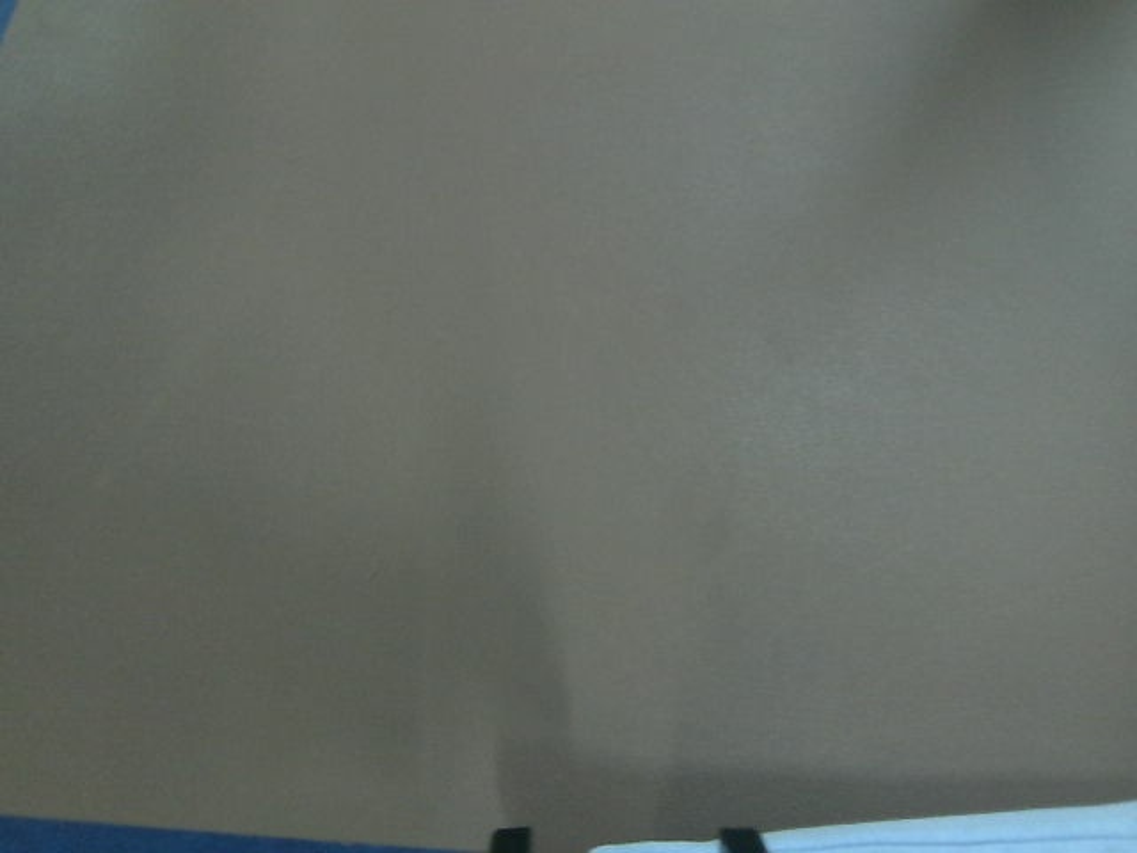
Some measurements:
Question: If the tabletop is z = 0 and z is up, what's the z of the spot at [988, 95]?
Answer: ~0.0 centimeters

